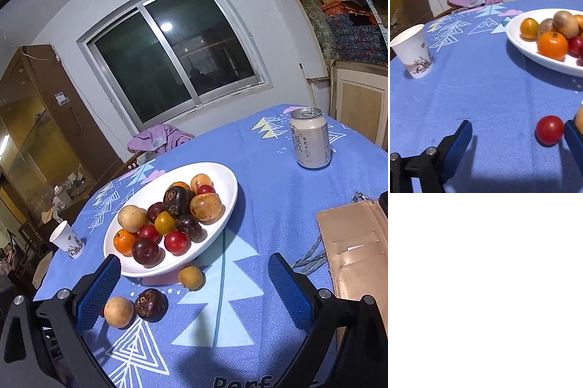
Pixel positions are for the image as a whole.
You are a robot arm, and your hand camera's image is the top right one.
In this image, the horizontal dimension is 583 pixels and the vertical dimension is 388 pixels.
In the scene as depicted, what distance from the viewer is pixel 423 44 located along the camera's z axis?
22.2 cm

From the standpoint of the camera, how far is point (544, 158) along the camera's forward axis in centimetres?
11.7

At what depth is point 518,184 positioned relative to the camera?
108 millimetres

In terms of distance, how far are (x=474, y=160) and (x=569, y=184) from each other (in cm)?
9.3

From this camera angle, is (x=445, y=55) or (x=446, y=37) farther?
(x=446, y=37)

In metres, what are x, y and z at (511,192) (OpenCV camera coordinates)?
(0.017, 0.085, 0.104)

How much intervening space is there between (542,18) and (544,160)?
0.30m

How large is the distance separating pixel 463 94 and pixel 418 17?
1171 mm

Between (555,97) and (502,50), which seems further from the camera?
(502,50)

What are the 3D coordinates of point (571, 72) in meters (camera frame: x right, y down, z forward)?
(0.098, -0.027, 0.143)

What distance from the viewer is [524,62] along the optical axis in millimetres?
211

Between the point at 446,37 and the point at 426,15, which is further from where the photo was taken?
the point at 426,15

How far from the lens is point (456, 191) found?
114mm

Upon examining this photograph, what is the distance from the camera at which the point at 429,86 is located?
0.742 feet

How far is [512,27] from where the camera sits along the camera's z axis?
0.24 meters

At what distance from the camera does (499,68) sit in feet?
0.70

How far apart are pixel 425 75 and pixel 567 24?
0.25m
